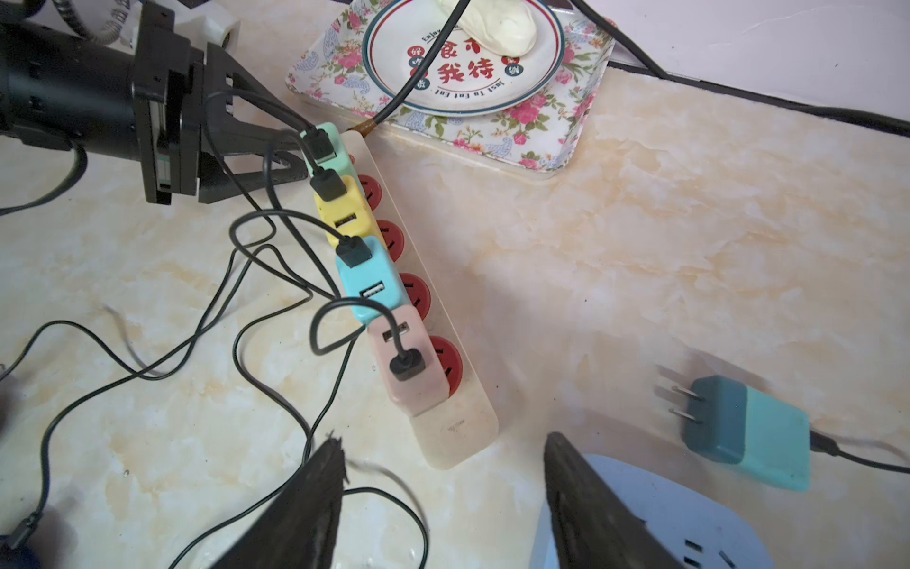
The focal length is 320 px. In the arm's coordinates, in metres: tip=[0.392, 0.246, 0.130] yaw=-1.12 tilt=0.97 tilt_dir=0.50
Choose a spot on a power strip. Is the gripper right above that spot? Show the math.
Power strip: at (458, 434)
Where the gripper would land: (455, 458)
Error right in the image ≈ 0.001 m
Error up in the image ≈ 0.012 m
Image right, in the arm's axes = (cos(yaw), sin(yaw)) = (cos(-1.12), sin(-1.12)) = (0.436, -0.900)
Image up, in the arm's axes = (-sin(yaw), cos(yaw)) = (0.900, 0.436)
Move = error right · image right + error up · image up = 0.001 · (0.436, -0.900) + 0.012 · (0.900, 0.436) = (0.011, 0.004) m
Goal = tip + move = (0.392, 0.246) + (0.011, 0.004) = (0.403, 0.250) m
Length of the move = √(0.011² + 0.004²) = 0.012 m
Lined up (within 0.02 m)? 0.012 < 0.02, so yes
